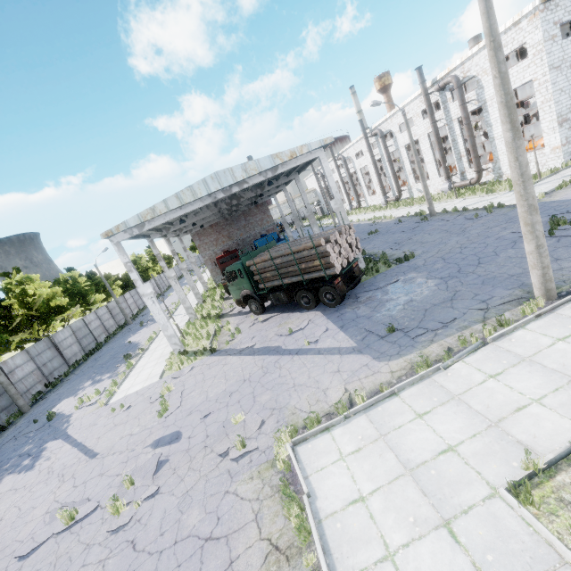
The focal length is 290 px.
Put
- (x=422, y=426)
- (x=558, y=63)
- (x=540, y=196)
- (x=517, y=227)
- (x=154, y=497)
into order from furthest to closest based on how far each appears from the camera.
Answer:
(x=558, y=63) > (x=540, y=196) > (x=517, y=227) > (x=154, y=497) > (x=422, y=426)

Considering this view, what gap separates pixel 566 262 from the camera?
32.6ft

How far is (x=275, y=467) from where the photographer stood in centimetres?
692

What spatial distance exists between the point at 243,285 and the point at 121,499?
39.3 feet

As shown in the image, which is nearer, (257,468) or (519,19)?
(257,468)

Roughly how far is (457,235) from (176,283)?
2077 cm

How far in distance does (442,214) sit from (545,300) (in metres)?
17.4

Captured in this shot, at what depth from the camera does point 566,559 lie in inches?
145

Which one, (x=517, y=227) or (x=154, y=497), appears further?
(x=517, y=227)

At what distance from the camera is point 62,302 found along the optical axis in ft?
102

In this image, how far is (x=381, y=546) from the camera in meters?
4.62

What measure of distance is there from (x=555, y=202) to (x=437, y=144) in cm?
1796

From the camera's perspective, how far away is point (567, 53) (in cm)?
2016

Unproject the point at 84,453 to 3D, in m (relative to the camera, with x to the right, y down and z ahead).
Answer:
(-8.00, 6.69, 11.36)

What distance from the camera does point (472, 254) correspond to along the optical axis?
13.8m

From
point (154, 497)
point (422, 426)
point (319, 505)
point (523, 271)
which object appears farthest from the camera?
point (523, 271)

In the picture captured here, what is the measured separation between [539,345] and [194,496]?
9341mm

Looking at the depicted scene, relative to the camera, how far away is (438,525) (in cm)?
457

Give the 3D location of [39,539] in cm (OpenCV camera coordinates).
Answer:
(-678, 700, 788)

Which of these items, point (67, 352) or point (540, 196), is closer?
point (540, 196)

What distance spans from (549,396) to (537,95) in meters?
26.4

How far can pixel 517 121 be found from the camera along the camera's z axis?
23.9 feet

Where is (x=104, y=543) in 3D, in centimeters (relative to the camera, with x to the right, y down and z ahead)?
(-437, 625, 691)
